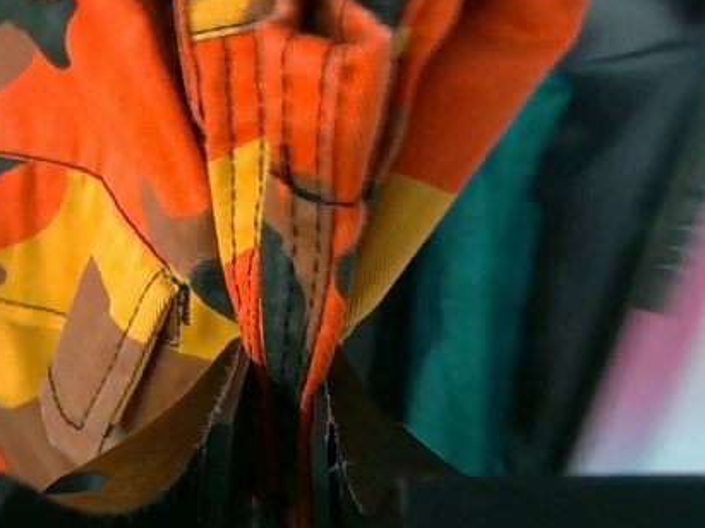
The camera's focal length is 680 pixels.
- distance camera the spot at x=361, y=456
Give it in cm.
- About 8.2 centimetres
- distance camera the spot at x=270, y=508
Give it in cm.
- About 12.0 centimetres
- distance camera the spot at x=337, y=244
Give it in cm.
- About 10.6 centimetres
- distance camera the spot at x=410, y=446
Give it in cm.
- About 8.7 centimetres
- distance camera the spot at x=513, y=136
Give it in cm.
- About 34.5 centimetres
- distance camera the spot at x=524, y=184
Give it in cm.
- About 34.9 centimetres
